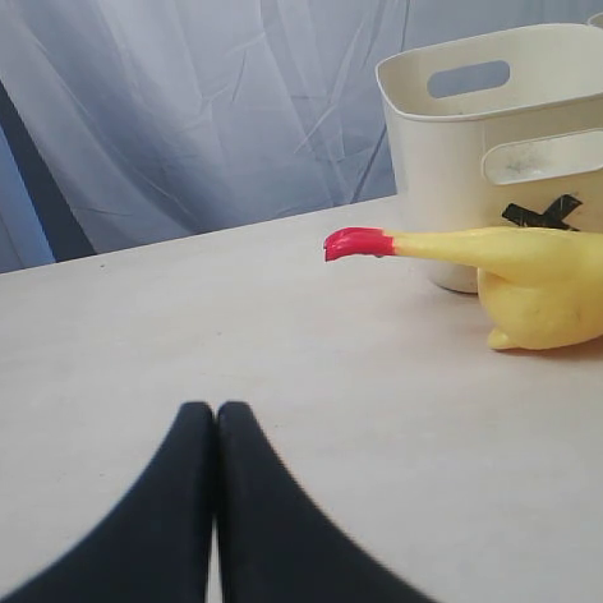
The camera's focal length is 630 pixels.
### Fingertips to the yellow rubber chicken, what's the distance? I need it in millimetres.
Distance is 330 millimetres.

